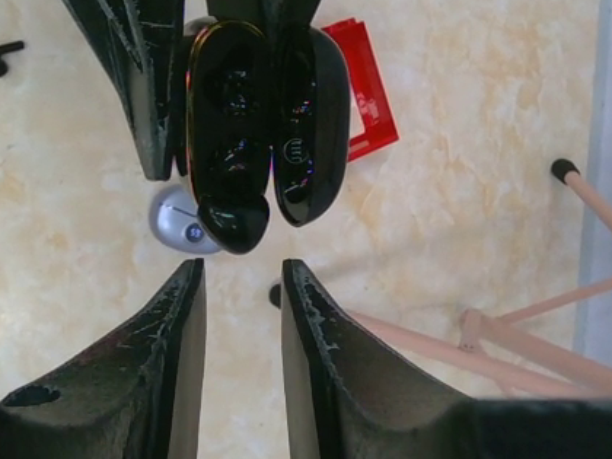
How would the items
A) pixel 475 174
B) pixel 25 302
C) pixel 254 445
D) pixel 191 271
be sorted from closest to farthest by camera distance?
pixel 191 271
pixel 25 302
pixel 254 445
pixel 475 174

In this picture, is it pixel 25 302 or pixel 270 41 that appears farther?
pixel 25 302

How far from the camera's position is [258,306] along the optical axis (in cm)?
50.5

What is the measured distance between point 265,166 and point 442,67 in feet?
1.363

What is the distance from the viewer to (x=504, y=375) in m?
0.403

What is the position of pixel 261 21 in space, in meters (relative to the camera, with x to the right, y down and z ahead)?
(-0.012, -0.055, 0.163)

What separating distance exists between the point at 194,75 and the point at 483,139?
0.463 metres

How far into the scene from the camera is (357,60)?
489 mm

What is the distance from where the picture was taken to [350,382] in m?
0.080

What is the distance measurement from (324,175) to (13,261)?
0.332 meters

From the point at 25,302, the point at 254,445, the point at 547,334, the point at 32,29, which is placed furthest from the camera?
the point at 547,334

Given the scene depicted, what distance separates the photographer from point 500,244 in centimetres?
60.3

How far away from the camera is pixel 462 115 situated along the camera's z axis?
56.1cm

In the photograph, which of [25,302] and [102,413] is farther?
[25,302]

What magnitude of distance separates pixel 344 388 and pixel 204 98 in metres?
0.099

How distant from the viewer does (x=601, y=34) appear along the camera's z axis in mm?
621

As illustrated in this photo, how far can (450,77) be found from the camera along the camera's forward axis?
21.64 inches

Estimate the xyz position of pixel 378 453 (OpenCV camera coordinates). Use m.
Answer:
(0.005, 0.017, 0.049)

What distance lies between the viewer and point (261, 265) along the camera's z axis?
1.645ft

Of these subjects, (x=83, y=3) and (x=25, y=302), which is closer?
(x=83, y=3)

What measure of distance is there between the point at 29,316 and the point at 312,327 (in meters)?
0.384

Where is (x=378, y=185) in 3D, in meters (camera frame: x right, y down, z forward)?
(0.060, -0.038, 0.535)

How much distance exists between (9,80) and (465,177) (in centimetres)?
38.4
